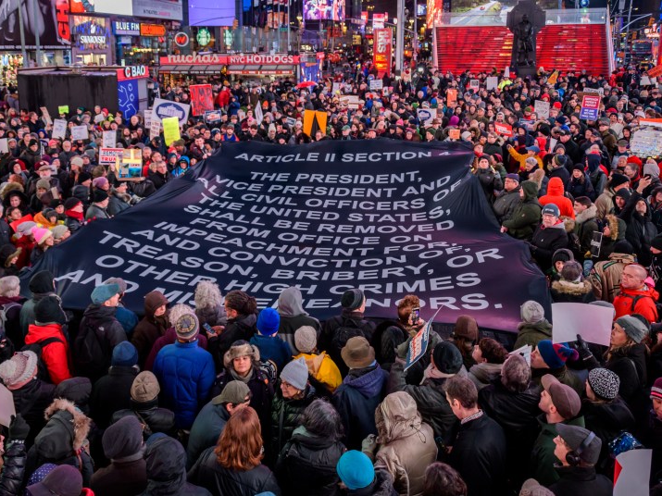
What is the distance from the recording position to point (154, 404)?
15.3ft

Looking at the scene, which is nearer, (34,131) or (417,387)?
(417,387)

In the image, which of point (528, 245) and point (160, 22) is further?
point (160, 22)

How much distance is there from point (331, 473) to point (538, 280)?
13.1 ft

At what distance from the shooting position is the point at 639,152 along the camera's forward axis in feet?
40.6

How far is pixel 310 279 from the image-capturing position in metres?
7.77

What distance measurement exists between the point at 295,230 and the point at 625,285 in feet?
14.5

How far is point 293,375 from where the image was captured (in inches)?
184

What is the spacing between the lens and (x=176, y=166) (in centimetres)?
1268

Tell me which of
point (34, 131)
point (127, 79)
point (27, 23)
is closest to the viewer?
point (34, 131)

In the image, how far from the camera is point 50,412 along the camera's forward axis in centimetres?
428

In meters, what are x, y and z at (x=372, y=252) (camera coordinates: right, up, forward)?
(0.55, -0.06, 8.47)

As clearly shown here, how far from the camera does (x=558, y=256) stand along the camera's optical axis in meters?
7.10

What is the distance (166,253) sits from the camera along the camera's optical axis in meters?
8.37

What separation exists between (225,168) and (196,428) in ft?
23.5

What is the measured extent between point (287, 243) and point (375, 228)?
1340mm

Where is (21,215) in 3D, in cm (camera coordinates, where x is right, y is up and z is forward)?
(-465, 49, 948)

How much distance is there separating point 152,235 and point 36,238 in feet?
4.83

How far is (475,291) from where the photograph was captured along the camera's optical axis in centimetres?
712

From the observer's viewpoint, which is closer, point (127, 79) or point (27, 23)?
point (127, 79)

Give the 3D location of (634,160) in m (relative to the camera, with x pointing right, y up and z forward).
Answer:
(5.77, 1.66, 12.23)

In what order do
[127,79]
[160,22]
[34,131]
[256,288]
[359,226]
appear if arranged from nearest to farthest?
[256,288] < [359,226] < [34,131] < [127,79] < [160,22]

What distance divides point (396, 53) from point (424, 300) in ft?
106
